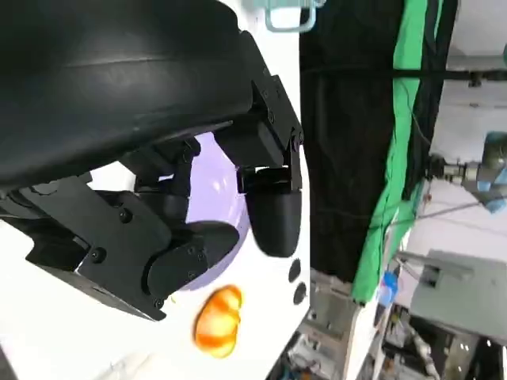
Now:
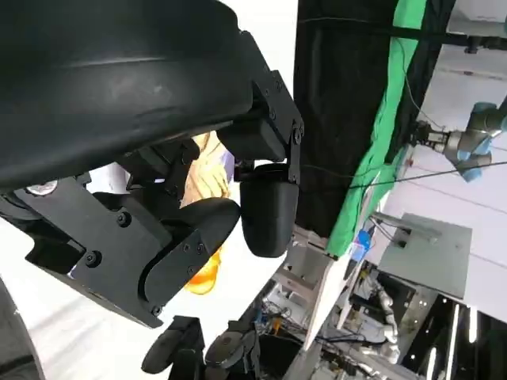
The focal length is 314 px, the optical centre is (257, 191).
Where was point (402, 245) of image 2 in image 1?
[431, 284]
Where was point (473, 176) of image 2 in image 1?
[497, 207]
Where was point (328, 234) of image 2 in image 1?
[351, 279]
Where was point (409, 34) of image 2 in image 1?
[410, 74]
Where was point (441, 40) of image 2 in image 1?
[442, 77]
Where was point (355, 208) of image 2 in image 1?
[377, 249]
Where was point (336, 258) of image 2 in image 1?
[362, 304]
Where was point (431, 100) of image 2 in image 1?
[441, 134]
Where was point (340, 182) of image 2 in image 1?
[358, 223]
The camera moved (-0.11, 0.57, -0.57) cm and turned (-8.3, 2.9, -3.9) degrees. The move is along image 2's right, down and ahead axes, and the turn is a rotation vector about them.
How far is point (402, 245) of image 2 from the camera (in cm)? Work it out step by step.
In image 1: (431, 284)
Lens distortion: small
Without the rotation = (431, 284) rotated by (8.3, -2.9, 3.9) degrees = (401, 245)
Parallax in x = 401 - 402 = -1 px, too small to triangulate
Estimated depth ≈ 135.9 cm
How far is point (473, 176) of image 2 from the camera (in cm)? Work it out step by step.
In image 1: (497, 207)
Lens distortion: small
Without the rotation = (497, 207) rotated by (8.3, -2.9, 3.9) degrees = (473, 177)
Parallax in y = 177 - 176 = 1 px, too small to triangulate
Estimated depth ≈ 127.7 cm
